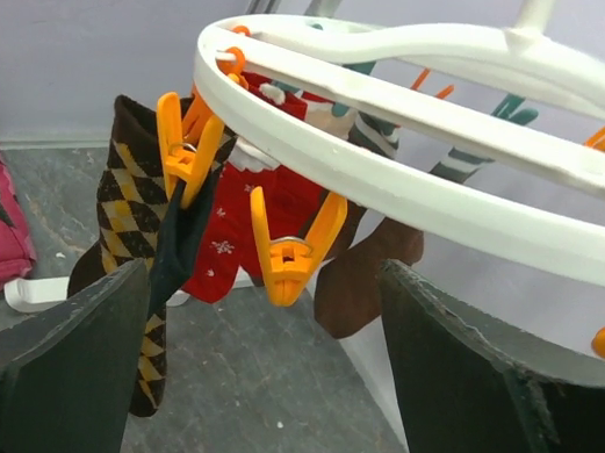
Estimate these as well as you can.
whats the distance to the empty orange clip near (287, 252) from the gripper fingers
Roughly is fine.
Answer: ~4 centimeters
